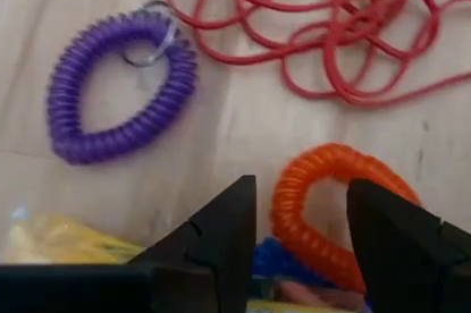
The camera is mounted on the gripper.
Report the distance the purple coil at (83,147) lies ahead of the fingertips along the gripper's heading. (in cm) 1.0 centimetres.
Please say if the purple coil at (83,147) is on the left or right of the tool. Left.
As viewed from the wrist camera, by how much is the purple coil at (83,147) above or below the gripper's line in cm? 0.9 centimetres up.
